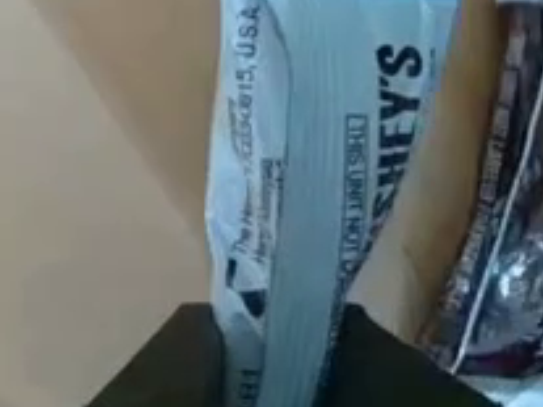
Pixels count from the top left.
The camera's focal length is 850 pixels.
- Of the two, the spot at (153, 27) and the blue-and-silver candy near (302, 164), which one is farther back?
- The more distant is the spot at (153, 27).
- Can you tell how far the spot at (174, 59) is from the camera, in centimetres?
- I'd estimate 12.2 cm.
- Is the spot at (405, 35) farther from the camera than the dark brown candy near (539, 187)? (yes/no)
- no
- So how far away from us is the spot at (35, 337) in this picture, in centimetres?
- 12.8 cm, roughly.
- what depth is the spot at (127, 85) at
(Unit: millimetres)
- 121 mm or so.
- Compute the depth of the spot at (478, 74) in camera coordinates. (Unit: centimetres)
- Looks like 13.6 cm.
